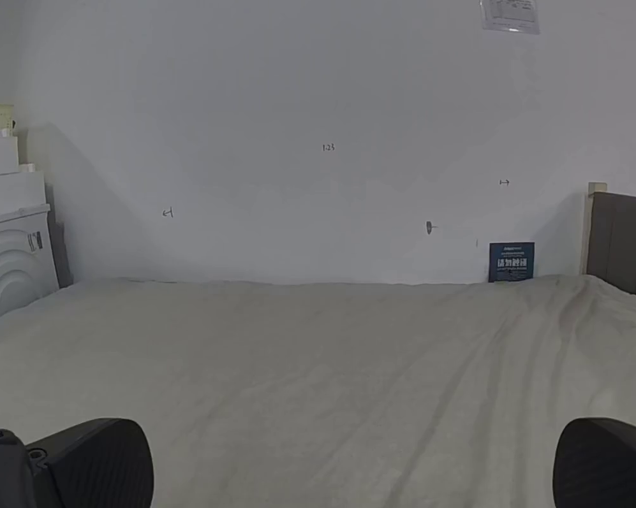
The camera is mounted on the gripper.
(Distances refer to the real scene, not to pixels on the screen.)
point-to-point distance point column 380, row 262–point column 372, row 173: 313 mm.
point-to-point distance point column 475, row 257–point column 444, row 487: 976 mm.
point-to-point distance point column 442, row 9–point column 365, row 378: 1209 mm.
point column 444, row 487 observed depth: 360 mm.
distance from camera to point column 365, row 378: 616 mm.
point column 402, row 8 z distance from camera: 1057 mm.
